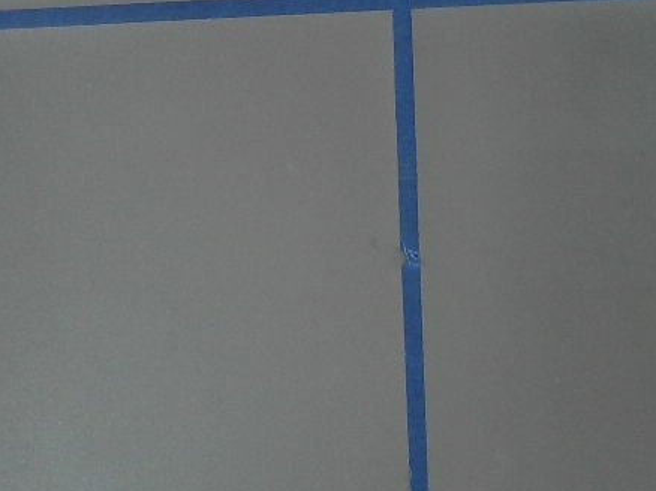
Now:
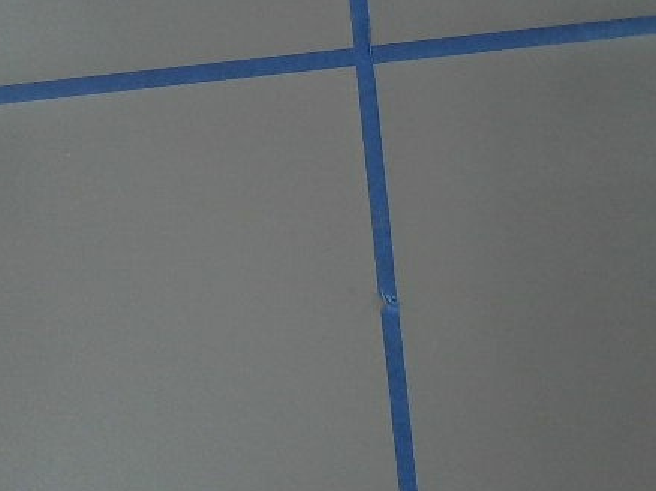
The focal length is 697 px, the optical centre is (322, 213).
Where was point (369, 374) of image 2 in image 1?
[385, 330]
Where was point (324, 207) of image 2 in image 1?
[350, 155]
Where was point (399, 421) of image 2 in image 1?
[412, 378]
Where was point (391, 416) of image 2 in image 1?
[405, 373]
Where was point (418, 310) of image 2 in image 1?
[440, 267]
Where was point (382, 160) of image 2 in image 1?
[413, 111]
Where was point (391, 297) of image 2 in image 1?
[413, 252]
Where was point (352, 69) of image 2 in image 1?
[388, 13]
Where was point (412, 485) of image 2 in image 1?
[422, 443]
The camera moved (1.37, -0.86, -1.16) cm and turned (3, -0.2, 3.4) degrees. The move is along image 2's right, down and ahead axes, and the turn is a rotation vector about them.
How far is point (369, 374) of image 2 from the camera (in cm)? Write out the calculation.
Same point in image 1: (385, 330)
Lens distortion: small
Without the rotation = (385, 330) rotated by (-3, 0.2, -3.4) degrees = (396, 364)
Disparity in x = 396 - 369 = 27 px
Pixels from centre = 396 - 322 = 74 px
Depth = (focal length × move right - pixels from centre × move ahead) / disparity = (697 × 1.37 - 74 × (-1.16)) / 27 = (954.89 - (-85.84)) / 27 = 1040.73 / 27 = 38.5 cm
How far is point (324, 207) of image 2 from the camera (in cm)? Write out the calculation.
Same point in image 1: (350, 155)
Lens distortion: small
Without the rotation = (350, 155) rotated by (-3, 0.2, -3.4) degrees = (350, 190)
Disparity in x = 350 - 324 = 26 px
Pixels from centre = 350 - 322 = 28 px
Depth = (focal length × move right - pixels from centre × move ahead) / disparity = (697 × 1.37 - 28 × (-1.16)) / 26 = (954.89 - (-32.48)) / 26 = 987.37 / 26 = 38.0 cm
